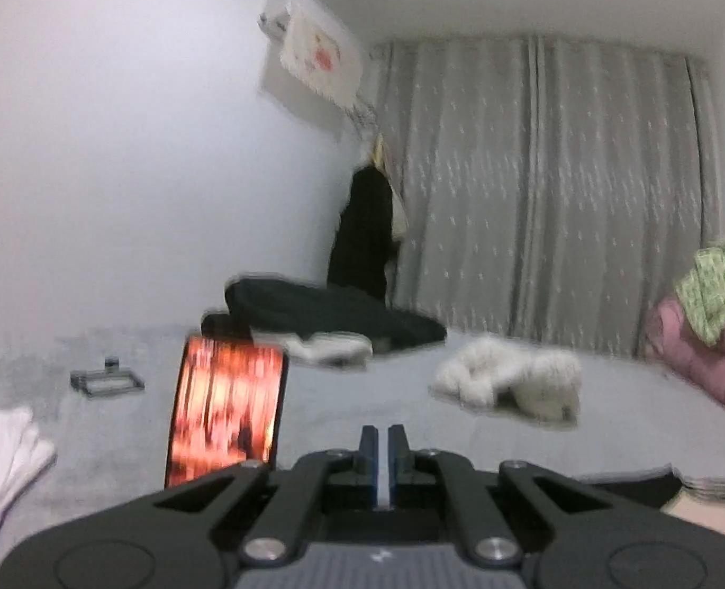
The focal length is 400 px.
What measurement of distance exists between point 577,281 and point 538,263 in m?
0.261

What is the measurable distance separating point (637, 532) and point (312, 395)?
567 mm

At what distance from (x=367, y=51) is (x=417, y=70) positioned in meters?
0.409

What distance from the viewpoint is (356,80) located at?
2.453 m

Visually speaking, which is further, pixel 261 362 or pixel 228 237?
pixel 228 237

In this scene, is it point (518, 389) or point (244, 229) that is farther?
point (244, 229)

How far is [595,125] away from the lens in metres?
2.041

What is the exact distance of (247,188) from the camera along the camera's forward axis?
187.6 centimetres

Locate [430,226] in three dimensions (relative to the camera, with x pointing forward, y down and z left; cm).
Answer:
(251.2, -44.6, -43.4)

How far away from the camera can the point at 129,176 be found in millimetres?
1314

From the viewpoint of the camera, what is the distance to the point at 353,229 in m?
2.509

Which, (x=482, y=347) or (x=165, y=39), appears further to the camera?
(x=165, y=39)

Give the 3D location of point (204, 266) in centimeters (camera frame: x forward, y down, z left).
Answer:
(171.0, -14.1, 72.3)

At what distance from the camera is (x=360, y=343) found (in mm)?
807

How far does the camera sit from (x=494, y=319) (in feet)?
7.655

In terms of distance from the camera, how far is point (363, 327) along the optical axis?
914 mm

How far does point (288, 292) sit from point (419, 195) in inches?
73.38

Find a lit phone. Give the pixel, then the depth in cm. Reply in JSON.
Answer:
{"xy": [226, 407], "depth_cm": 22.8}
